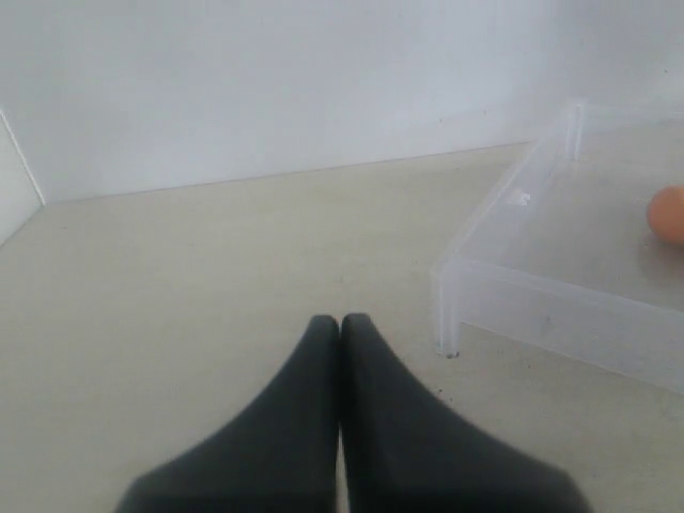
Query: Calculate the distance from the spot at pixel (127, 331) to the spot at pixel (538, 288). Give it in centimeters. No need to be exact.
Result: 33
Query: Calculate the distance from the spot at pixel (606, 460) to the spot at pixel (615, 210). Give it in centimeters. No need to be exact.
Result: 28
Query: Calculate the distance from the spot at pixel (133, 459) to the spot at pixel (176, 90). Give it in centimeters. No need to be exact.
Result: 42
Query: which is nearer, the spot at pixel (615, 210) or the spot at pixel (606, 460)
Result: spot at pixel (606, 460)
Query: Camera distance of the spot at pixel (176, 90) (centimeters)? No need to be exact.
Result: 62
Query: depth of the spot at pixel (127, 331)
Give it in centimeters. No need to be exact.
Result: 44
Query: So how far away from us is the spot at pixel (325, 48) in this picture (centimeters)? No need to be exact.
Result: 59
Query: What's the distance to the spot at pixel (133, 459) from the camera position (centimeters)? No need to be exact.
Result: 33
